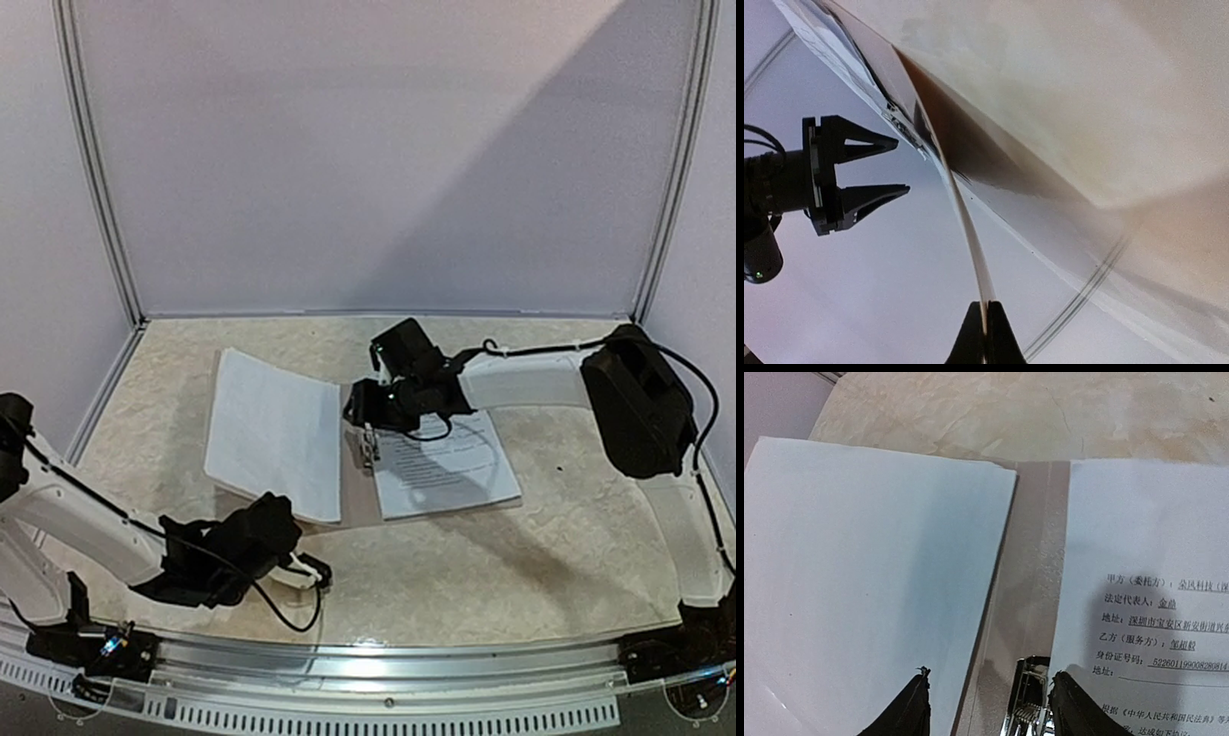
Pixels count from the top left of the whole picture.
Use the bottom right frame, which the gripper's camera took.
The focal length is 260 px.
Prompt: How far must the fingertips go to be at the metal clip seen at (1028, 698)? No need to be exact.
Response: approx. 0.04 metres

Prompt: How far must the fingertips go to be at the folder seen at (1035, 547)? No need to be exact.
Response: approx. 0.07 metres

